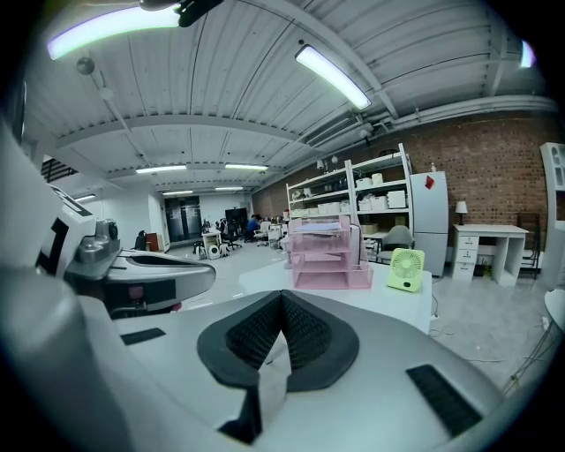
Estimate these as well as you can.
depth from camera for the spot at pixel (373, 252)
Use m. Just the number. 1.9
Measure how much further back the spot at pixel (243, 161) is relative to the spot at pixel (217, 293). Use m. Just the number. 1.9
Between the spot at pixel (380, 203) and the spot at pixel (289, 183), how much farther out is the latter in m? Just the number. 2.9
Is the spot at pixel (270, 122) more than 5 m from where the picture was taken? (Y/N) N
